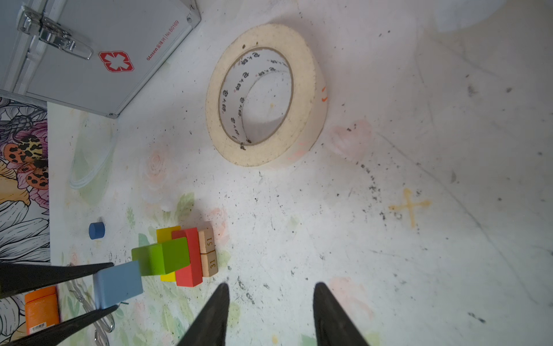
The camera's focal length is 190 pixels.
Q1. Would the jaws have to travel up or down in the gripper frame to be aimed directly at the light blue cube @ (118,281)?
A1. down

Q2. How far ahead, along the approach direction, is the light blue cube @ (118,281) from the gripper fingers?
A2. 5.9cm

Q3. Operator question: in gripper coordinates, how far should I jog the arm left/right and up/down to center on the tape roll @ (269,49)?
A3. right: 0.1cm, then up: 10.8cm

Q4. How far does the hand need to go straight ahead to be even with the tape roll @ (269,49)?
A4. 13.3cm

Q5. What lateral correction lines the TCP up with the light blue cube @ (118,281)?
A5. left: 13.8cm

